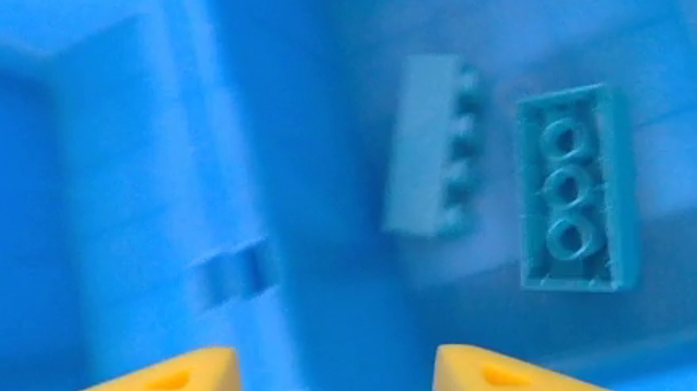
how far from the blue lego at (432, 178) are the gripper tips right now
(in inches) Digits only.
5.2
Do I correct left or right to get aligned with the bright blue translucent plastic bin at (112, 55)?
left
Guess how far the bright blue translucent plastic bin at (112, 55) is from the lens. (in inches) Digits only.
12.5
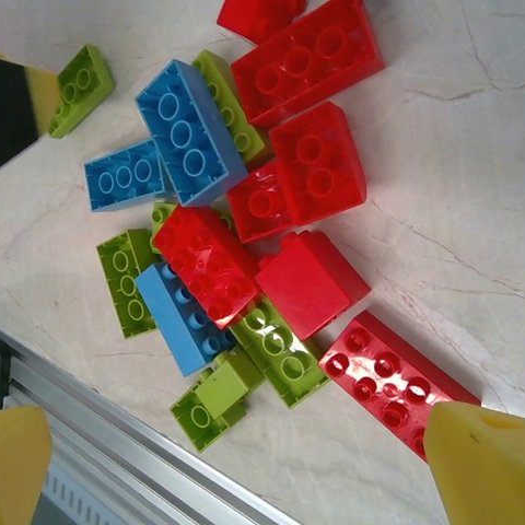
how far from the lime green brick at (86, 84) are the gripper tips right now
(in inches) Digits only.
10.1
Do I correct left or right to get aligned with the blue lego at (128, 177)?
left
Guess how far the blue lego at (128, 177) is from the lens. (in inches) Digits only.
10.5
